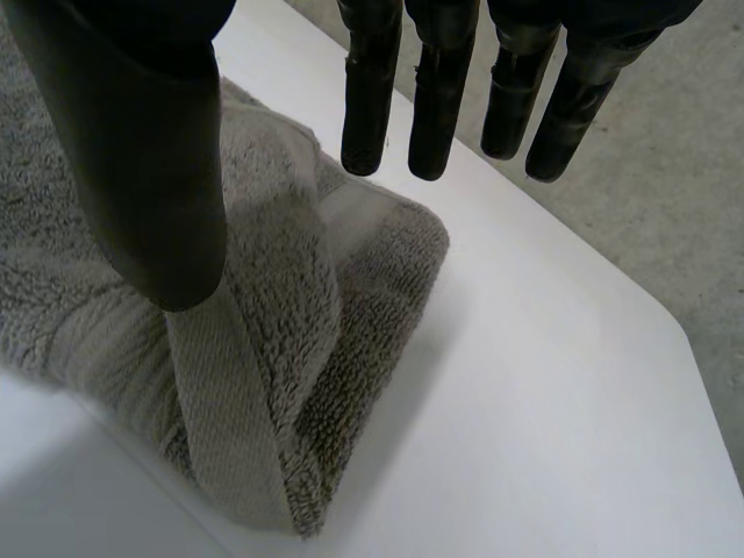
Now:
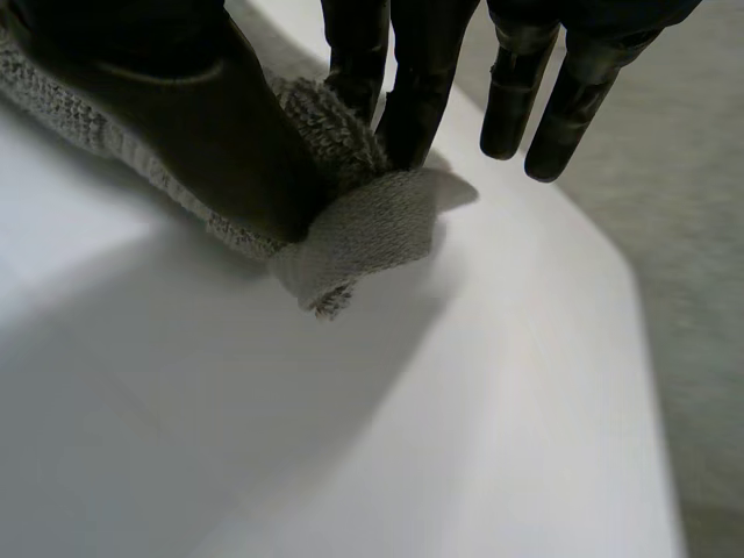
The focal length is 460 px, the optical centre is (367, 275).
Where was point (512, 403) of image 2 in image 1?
[607, 526]
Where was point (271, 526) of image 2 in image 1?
out of view
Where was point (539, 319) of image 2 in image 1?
[612, 416]
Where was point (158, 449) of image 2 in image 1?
out of view
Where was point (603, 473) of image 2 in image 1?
out of view
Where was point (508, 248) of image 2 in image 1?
[568, 339]
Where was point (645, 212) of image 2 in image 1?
[690, 269]
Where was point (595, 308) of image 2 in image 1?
[660, 387]
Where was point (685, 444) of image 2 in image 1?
out of view
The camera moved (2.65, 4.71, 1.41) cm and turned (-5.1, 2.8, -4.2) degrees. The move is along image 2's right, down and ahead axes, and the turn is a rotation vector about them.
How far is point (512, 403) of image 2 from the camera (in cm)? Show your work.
In image 1: (607, 526)
Lens distortion: small
Without the rotation = (607, 526) rotated by (5.1, -2.8, 4.2) degrees = (553, 485)
Parallax in y = 485 - 403 = 82 px
Pixels from centre = 485 - 275 = 210 px
Depth = (focal length * move down - pixels from centre * move ahead) / parallax = (460 * 4.71 - 210 * 1.41) / 82 = (2166.6 - 296.1) / 82 = 1870.5 / 82 = 22.8 cm
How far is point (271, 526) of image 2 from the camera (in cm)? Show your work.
In image 1: out of view, so can't triangulate
Depth by eye: about 12.2 cm
